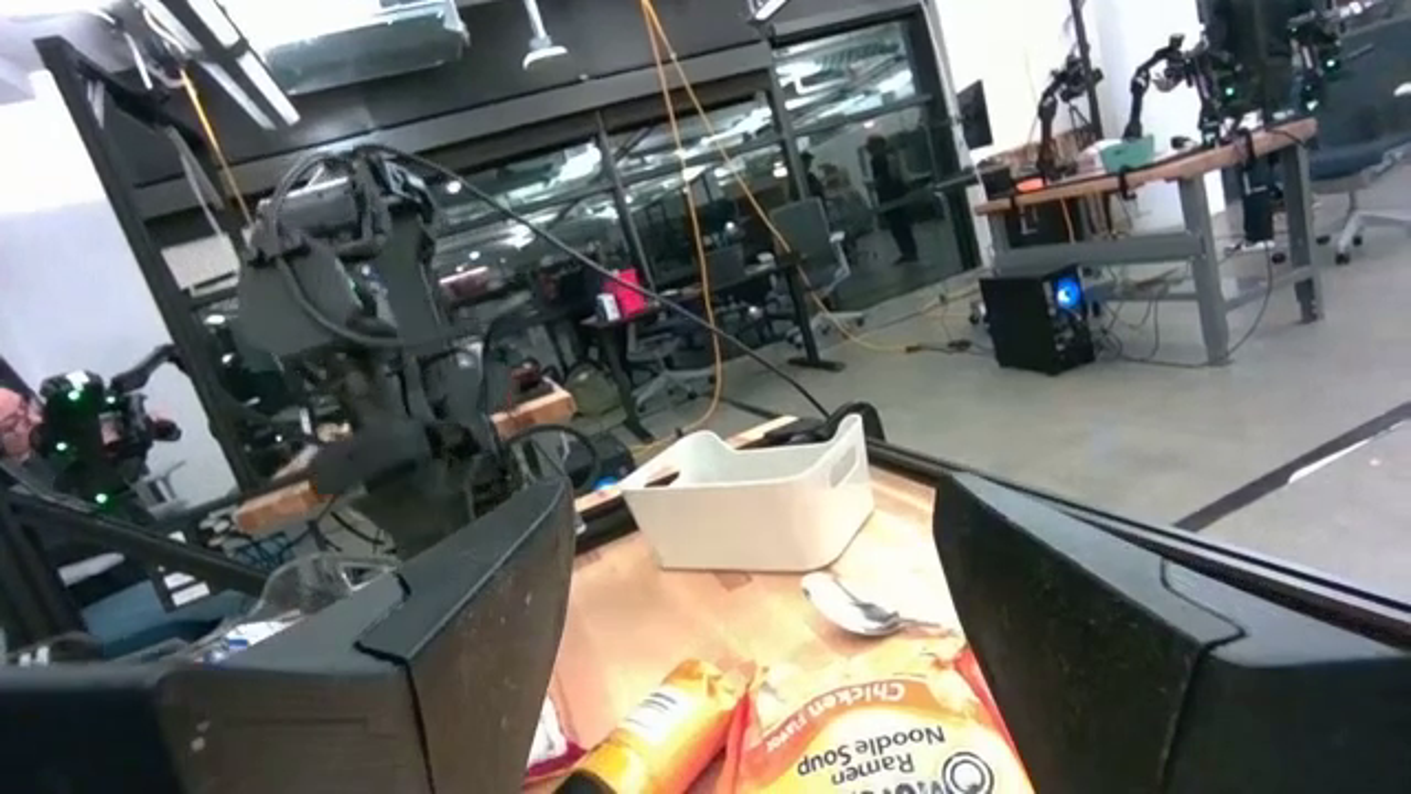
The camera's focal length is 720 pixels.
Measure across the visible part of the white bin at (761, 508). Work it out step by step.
Real size ≈ 20.2 cm
Edge pixels: (632, 515), (869, 488)
Apparent size = sqrt((869 - 632)^2 + (515 - 488)^2) = 239 px
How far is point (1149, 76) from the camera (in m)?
2.97
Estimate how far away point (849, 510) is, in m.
0.58
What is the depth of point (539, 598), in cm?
9.2
